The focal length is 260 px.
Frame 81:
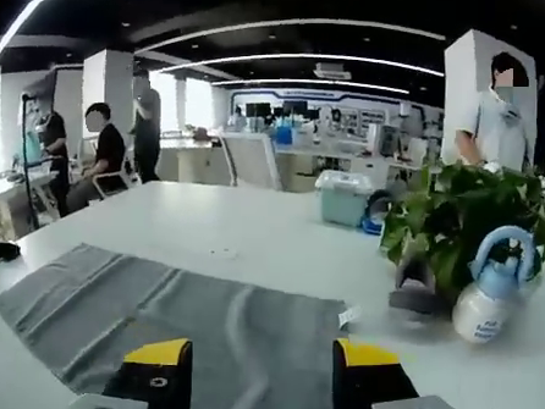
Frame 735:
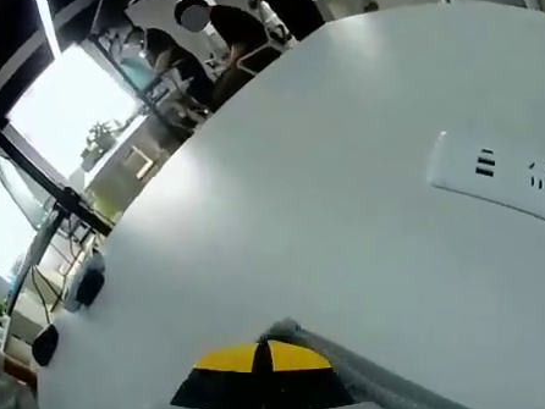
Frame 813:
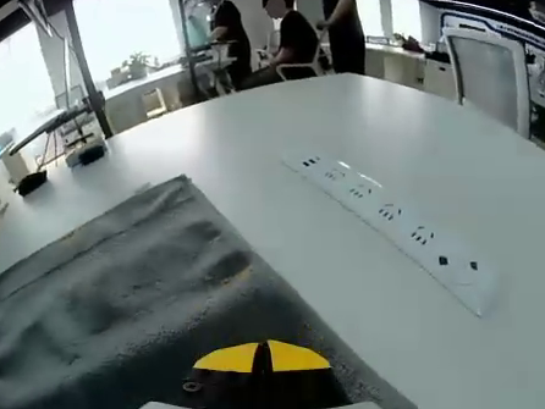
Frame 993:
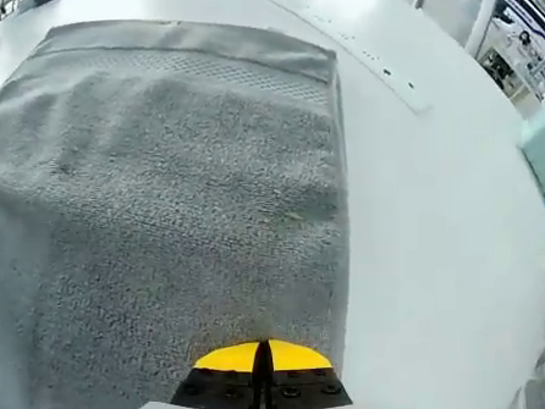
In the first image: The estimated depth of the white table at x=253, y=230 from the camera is 2.4 feet.
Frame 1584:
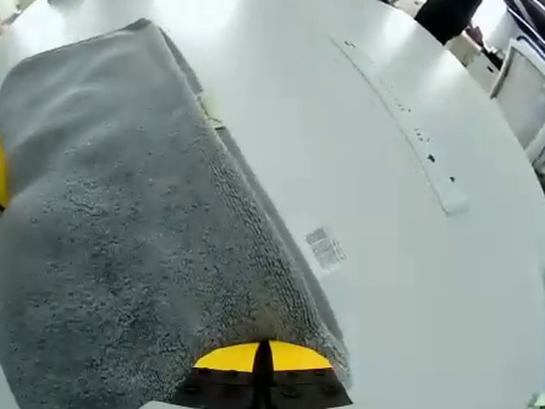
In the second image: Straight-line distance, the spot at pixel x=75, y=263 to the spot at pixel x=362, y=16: 13.4 feet.
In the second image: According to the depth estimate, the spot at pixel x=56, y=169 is 9.2 feet from the camera.
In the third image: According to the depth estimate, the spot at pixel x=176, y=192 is 1.0 feet from the camera.
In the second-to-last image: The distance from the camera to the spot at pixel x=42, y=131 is 0.4 feet.
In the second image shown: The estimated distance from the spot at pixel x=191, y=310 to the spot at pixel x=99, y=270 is 0.8 feet.
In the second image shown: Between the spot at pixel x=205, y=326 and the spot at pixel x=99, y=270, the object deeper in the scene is the spot at pixel x=99, y=270.
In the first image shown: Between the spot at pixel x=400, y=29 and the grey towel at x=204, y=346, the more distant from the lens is the spot at pixel x=400, y=29.
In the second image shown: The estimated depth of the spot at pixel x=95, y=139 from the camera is 7.5 feet.
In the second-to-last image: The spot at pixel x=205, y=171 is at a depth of 0.4 feet.
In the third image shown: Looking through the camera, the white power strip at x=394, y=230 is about 0.7 feet away.
